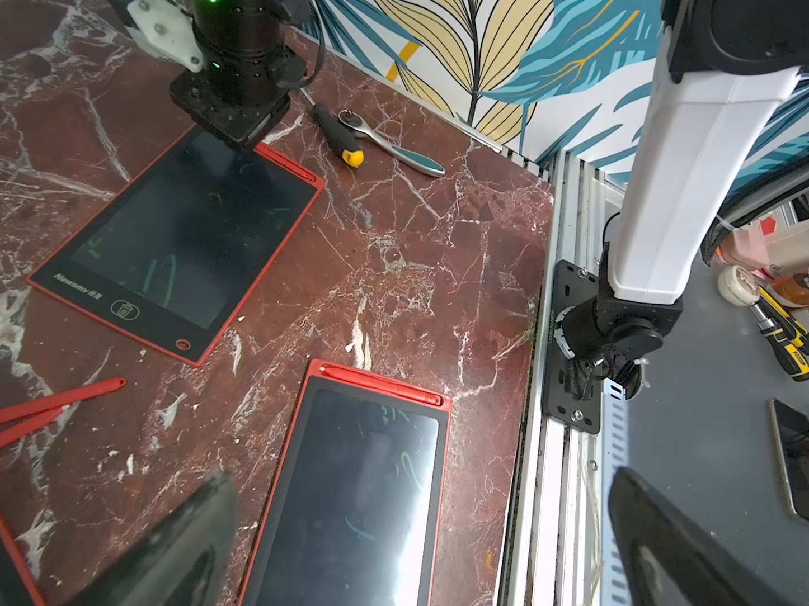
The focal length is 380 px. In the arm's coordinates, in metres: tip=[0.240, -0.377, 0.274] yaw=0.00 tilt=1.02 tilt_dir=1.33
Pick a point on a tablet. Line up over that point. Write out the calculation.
Tablet: pixel (343, 550)
Going straight down, the gripper lands at: (308, 492)
Gap right in the picture ~ 0.032 m
Gap up in the picture ~ -0.038 m
Picture right, in the arm's axes = (cos(yaw), sin(yaw)) = (cos(0.00), sin(0.00)) = (1.000, 0.000)
Picture up, in the arm's axes = (-sin(yaw), cos(yaw)) = (0.000, 1.000)
Move = gap right * picture right + gap up * picture up = 0.032 * (1.000, 0.000) + (-0.038) * (0.000, 1.000) = (0.032, -0.038) m
New position = tip + move = (0.240, -0.377) + (0.032, -0.038) = (0.272, -0.415) m
Length of the move = sqrt(0.032**2 + (-0.038)**2) = 0.050 m
Already lined up (within 0.02 m)? 0.050 >= 0.02, so no
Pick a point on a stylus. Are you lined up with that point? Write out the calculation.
Stylus: pixel (11, 413)
Going straight down, the gripper lands at: (308, 492)
Gap right in the picture ~ -0.206 m
Gap up in the picture ~ 0.045 m
Picture right, in the arm's axes = (cos(yaw), sin(yaw)) = (cos(0.00), sin(0.00)) = (1.000, 0.000)
Picture up, in the arm's axes = (-sin(yaw), cos(yaw)) = (0.000, 1.000)
Move = gap right * picture right + gap up * picture up = -0.206 * (1.000, 0.000) + 0.045 * (0.000, 1.000) = (-0.206, 0.045) m
New position = tip + move = (0.240, -0.377) + (-0.206, 0.045) = (0.034, -0.332) m
Length of the move = sqrt((-0.206)**2 + 0.045**2) = 0.211 m
Lined up (within 0.02 m)? 0.211 >= 0.02, so no
